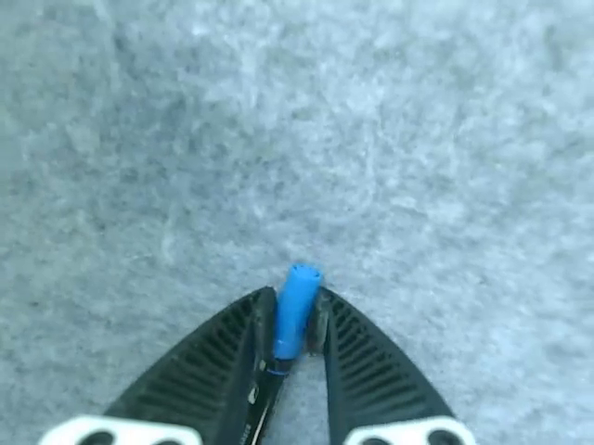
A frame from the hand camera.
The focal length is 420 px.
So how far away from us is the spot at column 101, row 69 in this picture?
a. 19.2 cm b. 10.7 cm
b.
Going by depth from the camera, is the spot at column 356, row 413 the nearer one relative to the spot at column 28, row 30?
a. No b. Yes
b.
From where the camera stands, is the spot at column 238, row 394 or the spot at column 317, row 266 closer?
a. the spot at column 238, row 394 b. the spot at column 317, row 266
a.
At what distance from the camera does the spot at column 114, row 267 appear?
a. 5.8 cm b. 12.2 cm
b.
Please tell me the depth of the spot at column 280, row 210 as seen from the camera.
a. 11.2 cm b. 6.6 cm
a.
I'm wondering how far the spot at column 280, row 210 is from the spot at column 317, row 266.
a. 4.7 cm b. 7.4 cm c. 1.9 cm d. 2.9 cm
c.
